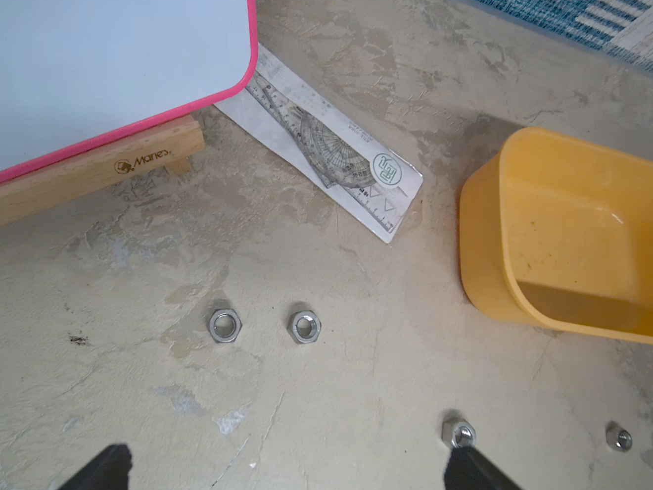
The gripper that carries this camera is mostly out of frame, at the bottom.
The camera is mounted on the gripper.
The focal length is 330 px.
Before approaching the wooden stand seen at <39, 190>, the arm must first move 0.147 m left and 0.042 m up.
